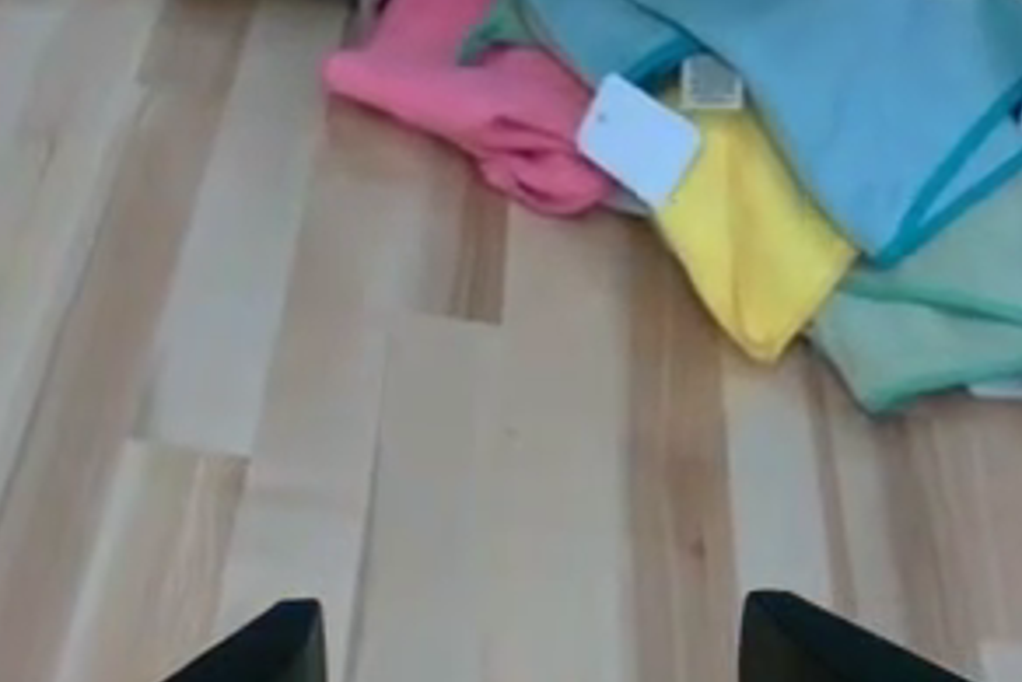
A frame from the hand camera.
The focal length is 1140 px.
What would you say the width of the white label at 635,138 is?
~1.3 inches.
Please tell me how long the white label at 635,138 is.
~1.8 inches.
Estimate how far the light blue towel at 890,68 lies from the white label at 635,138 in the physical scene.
~4.7 inches.
